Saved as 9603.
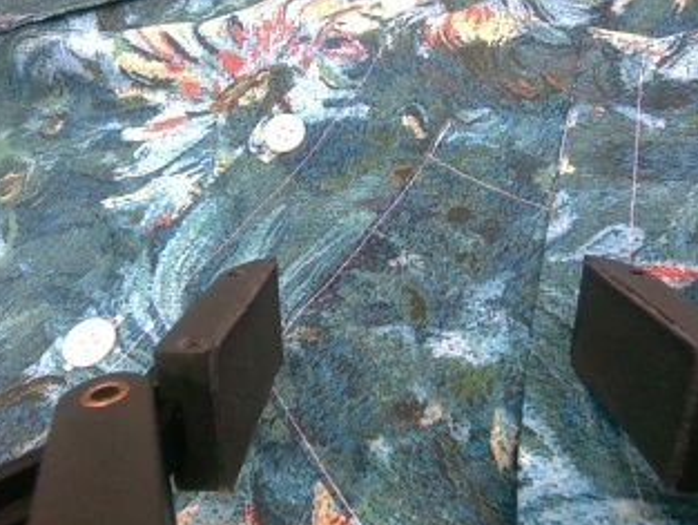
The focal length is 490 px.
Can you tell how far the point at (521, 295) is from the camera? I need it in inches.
4.5 in.
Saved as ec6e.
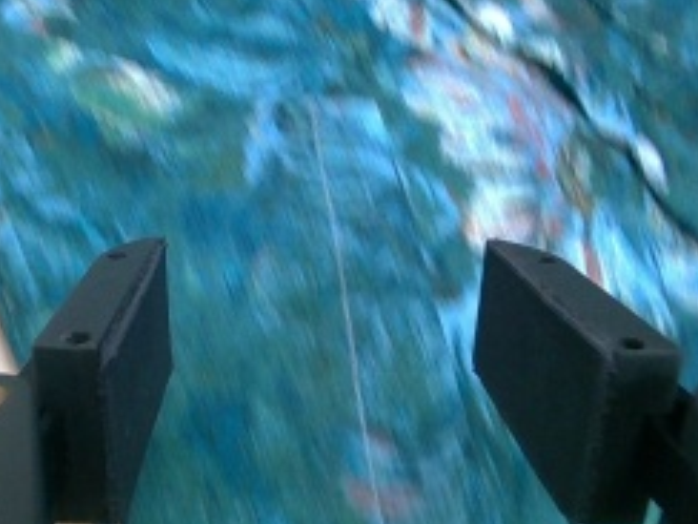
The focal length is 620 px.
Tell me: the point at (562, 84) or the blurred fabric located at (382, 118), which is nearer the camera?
The blurred fabric located at (382, 118).
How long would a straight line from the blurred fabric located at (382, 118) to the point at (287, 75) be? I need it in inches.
1.1 in.
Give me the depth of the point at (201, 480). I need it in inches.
4.6 in.
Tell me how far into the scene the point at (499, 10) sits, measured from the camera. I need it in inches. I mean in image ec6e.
9.0 in.
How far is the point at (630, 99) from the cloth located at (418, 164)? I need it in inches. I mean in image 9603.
2.6 in.
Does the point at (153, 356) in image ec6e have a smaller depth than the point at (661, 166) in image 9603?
Yes.
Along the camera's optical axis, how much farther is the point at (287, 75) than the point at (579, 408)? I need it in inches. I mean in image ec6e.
3.7 in.
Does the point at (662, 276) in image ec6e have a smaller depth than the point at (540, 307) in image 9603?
No.
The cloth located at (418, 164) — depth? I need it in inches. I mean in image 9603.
5.6 in.
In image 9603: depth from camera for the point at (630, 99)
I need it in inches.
5.5 in.
